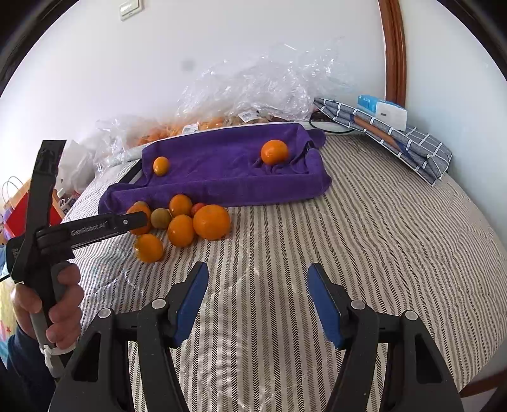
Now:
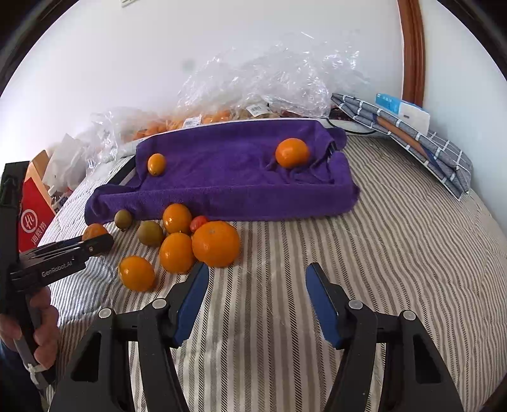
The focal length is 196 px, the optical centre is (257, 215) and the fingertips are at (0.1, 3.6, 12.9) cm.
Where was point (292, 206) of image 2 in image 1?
[274, 193]
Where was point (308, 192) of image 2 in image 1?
[286, 181]
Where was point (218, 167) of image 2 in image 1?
[214, 167]
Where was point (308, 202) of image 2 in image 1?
[286, 190]
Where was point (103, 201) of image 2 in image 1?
[115, 197]
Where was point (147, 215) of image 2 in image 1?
[155, 205]
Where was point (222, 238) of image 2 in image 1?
[216, 216]
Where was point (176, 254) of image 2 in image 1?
[181, 231]
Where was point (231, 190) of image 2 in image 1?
[225, 182]
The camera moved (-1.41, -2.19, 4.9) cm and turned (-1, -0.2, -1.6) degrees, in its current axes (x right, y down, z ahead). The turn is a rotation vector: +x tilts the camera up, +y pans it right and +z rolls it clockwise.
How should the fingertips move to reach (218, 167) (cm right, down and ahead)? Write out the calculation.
In image 1: (214, 167)
Lens distortion: small
With the camera's turn undone = (214, 167) rotated by (1, 0.2, 1.6) degrees = (216, 162)
Shift in y = 162 − 167 = -5 px, too small to triangulate
Depth by eye ≈ 27.0 cm
Right of the camera ≈ -5.5 cm
Down from the camera ≈ -6.9 cm
Offset = (right, down, depth) − fingertips = (-5.5, -6.9, 27.0) − (0.1, 3.6, 12.9) = (-5.6, -10.5, 14.1) cm
Would closing now pinch that exact spot? no
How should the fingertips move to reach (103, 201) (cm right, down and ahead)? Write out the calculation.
In image 1: (115, 197)
Lens distortion: too large to triangulate
Depth by eye ≈ 20.6 cm
Right of the camera ≈ -21.1 cm
Down from the camera ≈ -1.9 cm
Offset = (right, down, depth) − fingertips = (-21.1, -1.9, 20.6) − (0.1, 3.6, 12.9) = (-21.2, -5.5, 7.7) cm
Would closing now pinch that exact spot? no
